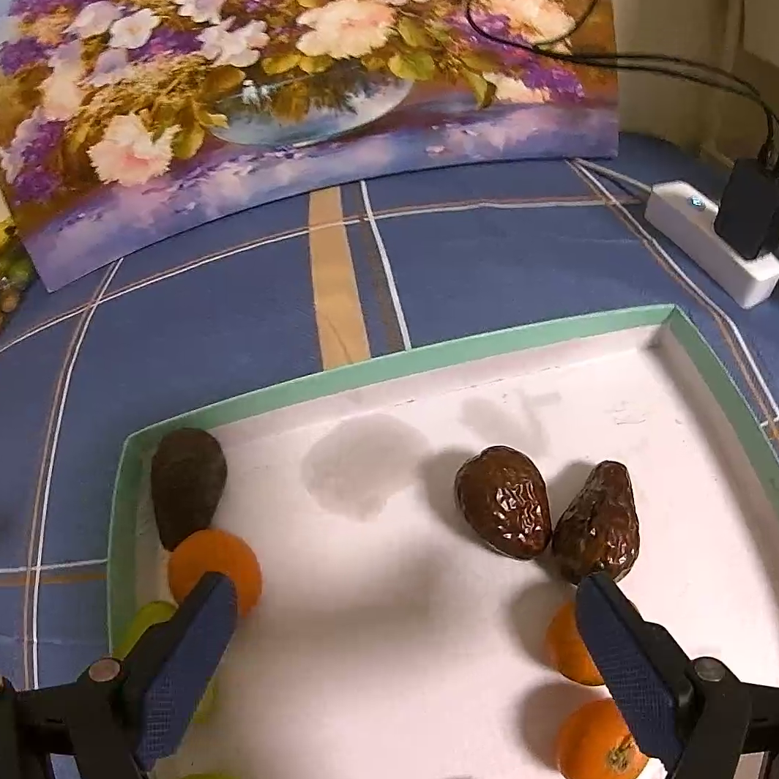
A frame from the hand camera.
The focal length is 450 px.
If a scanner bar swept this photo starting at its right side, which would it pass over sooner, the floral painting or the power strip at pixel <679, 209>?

the power strip

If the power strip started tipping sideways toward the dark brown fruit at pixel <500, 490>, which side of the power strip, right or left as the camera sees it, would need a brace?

left

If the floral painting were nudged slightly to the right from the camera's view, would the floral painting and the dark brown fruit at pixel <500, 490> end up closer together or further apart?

closer together

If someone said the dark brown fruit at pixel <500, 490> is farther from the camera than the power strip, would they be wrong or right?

wrong

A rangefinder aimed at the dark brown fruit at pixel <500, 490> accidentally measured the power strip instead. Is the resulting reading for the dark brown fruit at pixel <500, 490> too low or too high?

too high

